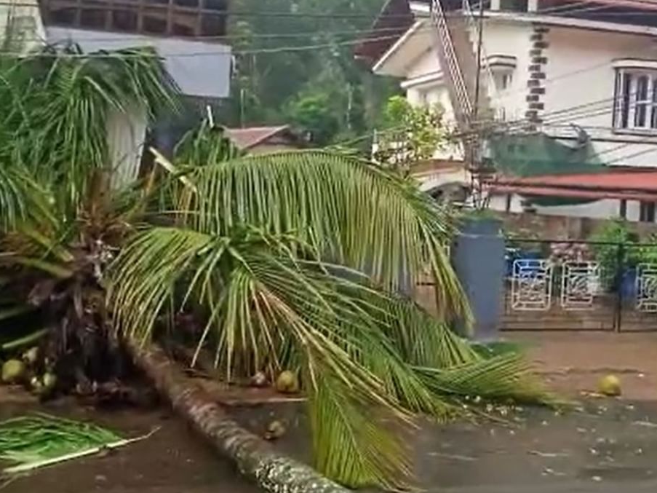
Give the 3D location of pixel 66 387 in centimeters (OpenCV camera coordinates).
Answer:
(-117, 63, 487)

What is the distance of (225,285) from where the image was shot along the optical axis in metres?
3.75

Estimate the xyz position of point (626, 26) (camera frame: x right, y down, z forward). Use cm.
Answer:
(155, -115, 581)

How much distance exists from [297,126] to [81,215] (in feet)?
4.40

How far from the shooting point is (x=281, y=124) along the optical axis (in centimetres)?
554

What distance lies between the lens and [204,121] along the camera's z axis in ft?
17.3

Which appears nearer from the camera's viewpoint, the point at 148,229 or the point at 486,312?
the point at 148,229

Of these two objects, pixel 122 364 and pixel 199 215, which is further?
pixel 122 364

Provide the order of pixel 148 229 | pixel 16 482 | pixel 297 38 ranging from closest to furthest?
1. pixel 16 482
2. pixel 148 229
3. pixel 297 38

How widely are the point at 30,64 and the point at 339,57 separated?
5.23 feet

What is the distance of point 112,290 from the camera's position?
434 centimetres

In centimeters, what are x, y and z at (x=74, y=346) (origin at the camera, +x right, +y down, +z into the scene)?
(-113, 45, 486)

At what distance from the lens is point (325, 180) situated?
423 centimetres

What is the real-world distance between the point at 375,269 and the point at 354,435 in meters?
0.92

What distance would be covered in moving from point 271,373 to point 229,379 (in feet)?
1.16

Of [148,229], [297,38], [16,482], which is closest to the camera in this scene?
[16,482]

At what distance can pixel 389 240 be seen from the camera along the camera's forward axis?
4.15m

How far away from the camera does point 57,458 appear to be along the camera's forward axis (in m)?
3.92

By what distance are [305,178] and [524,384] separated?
4.63ft

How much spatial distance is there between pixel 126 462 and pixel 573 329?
3.31 m

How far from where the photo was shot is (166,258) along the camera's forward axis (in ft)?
12.7

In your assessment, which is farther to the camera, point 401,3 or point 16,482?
point 401,3

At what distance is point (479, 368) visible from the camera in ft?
14.5
